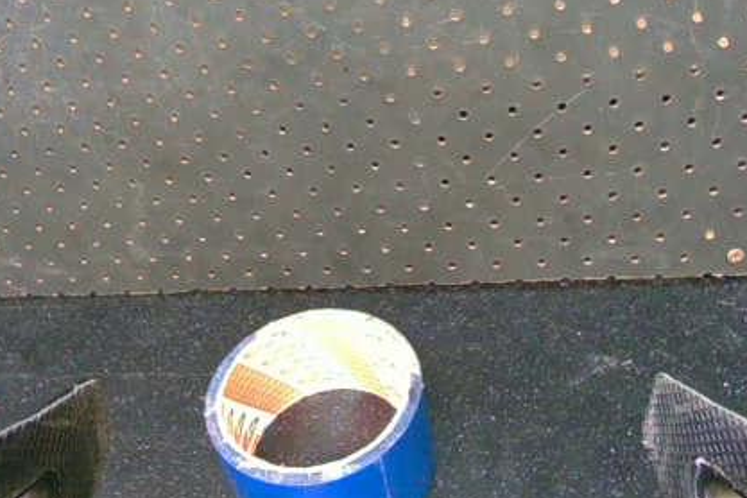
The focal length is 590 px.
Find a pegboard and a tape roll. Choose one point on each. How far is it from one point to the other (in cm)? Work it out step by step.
Pegboard: at (500, 81), depth ≈ 30.1 cm
Tape roll: at (314, 400), depth ≈ 29.6 cm
Difference in the image plane ≈ 18.8 cm
Depth difference = 30.1 - 29.6 = 0.5 cm
Total distance = sqrt(difference in the image plane^2 + depth difference^2) = sqrt(18.8^2 + 0.5^2) = 18.8 cm
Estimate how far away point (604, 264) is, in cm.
33.1
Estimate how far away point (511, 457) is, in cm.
25.2
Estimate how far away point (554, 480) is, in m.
0.240
